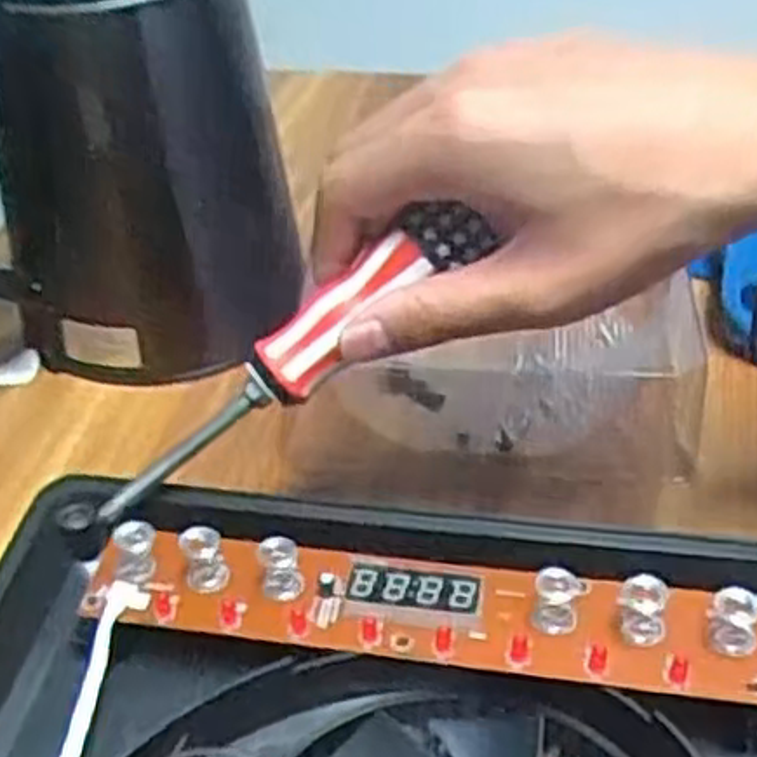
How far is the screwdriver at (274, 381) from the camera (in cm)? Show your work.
Edges: (97, 514), (481, 214)
Physical span parallel to the image plane ≈ 16.3 cm
Apparent span = sqrt((481 - 97)^2 + (514 - 214)^2) = 487 px
Focal length ≈ 1110 px
Depth = focal length * physical span / apparent span = 1110 * 16.3 / 487 = 37.2 cm
